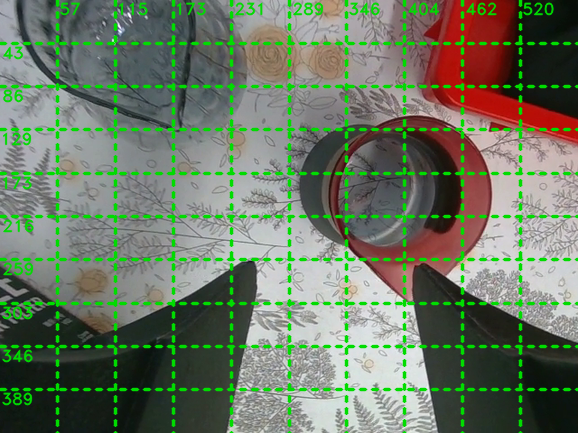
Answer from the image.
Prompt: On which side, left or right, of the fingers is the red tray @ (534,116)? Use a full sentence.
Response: To bring the tool in line with the red tray @ (534,116), nudge it right.

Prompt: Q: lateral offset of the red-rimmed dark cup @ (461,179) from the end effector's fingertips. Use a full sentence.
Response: Taken left-right from the claw, the red-rimmed dark cup @ (461,179) is located 6.1 cm right.

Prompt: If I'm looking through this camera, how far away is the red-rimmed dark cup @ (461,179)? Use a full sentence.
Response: Along the camera's viewing axis, the red-rimmed dark cup @ (461,179) is 18.9 cm out.

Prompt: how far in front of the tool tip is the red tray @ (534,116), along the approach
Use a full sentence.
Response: The along-axis distance from the fingertips to the red tray @ (534,116) works out to 11.3 cm.

